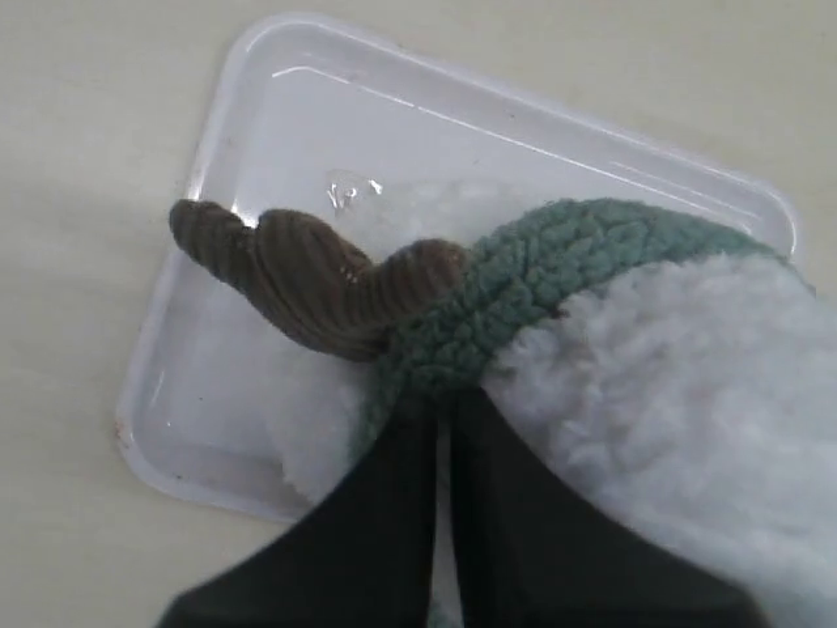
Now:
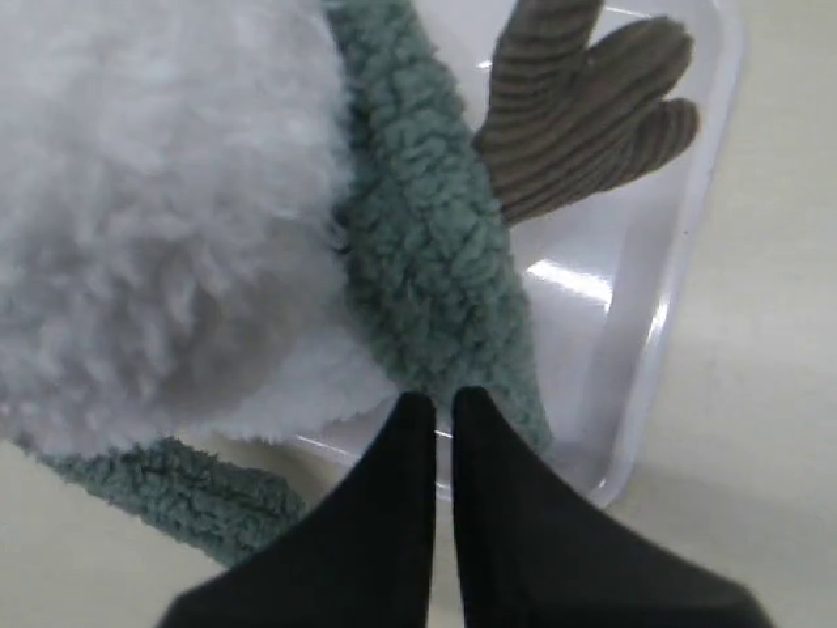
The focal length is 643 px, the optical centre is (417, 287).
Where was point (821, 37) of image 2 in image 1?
[830, 245]
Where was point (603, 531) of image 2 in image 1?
on the gripper
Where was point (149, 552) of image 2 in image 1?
out of view
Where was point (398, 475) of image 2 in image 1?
on the gripper
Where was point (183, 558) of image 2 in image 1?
out of view
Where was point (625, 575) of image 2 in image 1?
on the gripper
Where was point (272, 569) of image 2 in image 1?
on the gripper
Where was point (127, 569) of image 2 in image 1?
out of view
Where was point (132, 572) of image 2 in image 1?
out of view
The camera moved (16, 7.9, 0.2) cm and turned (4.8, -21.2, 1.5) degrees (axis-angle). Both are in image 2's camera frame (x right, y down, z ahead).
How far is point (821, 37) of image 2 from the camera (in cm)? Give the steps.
Same point in image 1: (830, 245)
Lens distortion: small
Corrected for the turn = (830, 245) rotated by (-4.8, 21.2, -1.5) degrees = (1295, 274)
Disparity in x = 1295 − 821 = 474 px
Pixels from centre = 1295 − 417 = 878 px
Depth = (focal length × move right − pixels from centre × move ahead) / disparity = (643 × 16 − 878 × 0.2) / 474 = (10288 − 175.6) / 474 = 10112.4 / 474 = 21.3 cm
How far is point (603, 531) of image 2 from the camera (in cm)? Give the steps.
Same point in image 1: it moves with the camera, so can't triangulate
Depth ≈ 6.9 cm
